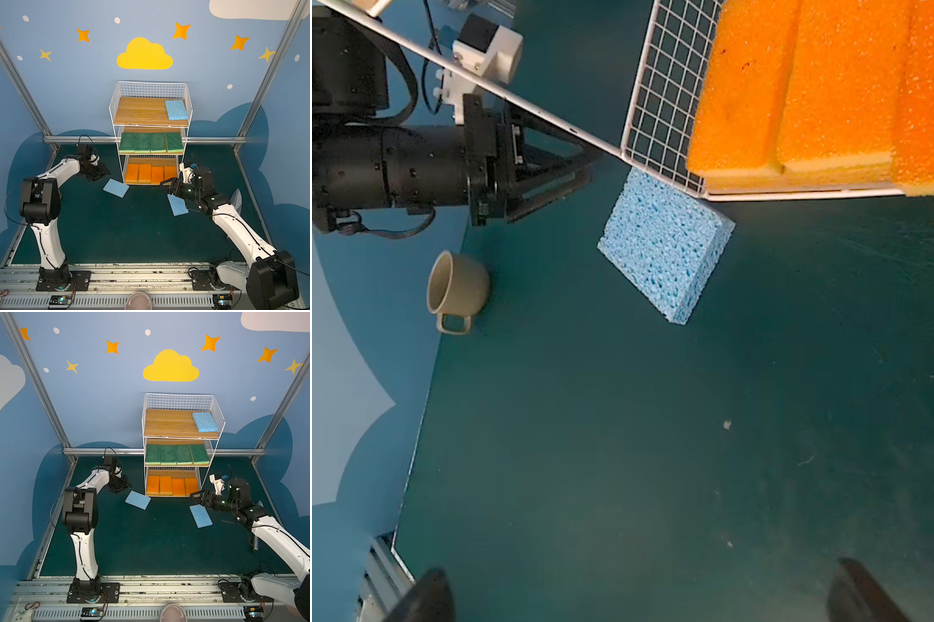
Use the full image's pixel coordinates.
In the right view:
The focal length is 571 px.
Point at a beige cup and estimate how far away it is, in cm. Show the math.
Location: (458, 285)
Edge pixels: (444, 332), (469, 257)
Size in the image = √((469 - 444)² + (332 - 257)²) = 79 px
Physical size ≈ 9.0 cm
Distance from the camera = focal length · physical size / size in the image = 571 · 9.0 / 79 = 65.1 cm
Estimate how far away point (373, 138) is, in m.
0.391
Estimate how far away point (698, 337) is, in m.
0.387
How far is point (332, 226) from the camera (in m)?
0.396
